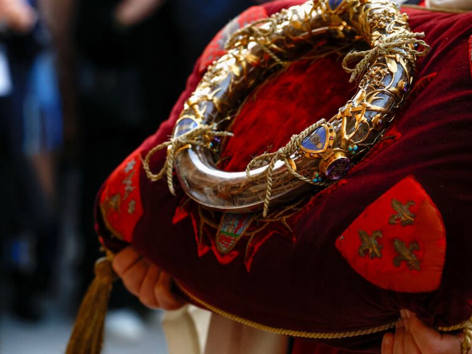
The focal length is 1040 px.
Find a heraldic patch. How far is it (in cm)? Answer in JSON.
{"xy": [397, 241], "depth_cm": 94.9}
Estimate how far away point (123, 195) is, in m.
1.186
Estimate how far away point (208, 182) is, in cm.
107.7
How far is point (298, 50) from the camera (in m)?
1.170
